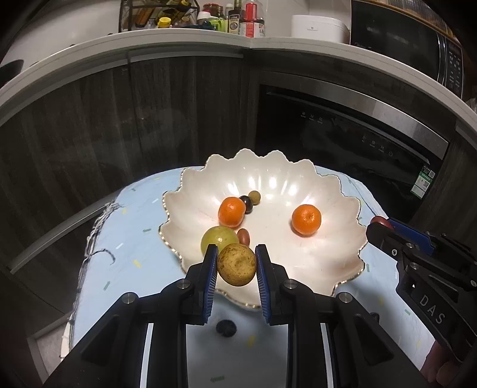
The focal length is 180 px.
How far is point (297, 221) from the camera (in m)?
0.26
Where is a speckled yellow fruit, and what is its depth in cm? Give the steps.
Position in the image: (235, 261)
Opposite edges: (236, 243), (236, 286)
Apparent size = 286 − 243 = 43 px
True size ≈ 2.6 cm
Distance = focal length × true size / apparent size = 180 × 2.6 / 43 = 10.9 cm
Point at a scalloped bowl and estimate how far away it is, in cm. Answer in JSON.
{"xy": [322, 260], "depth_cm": 22.8}
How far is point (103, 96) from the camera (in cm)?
26.5
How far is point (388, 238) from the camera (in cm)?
10.0
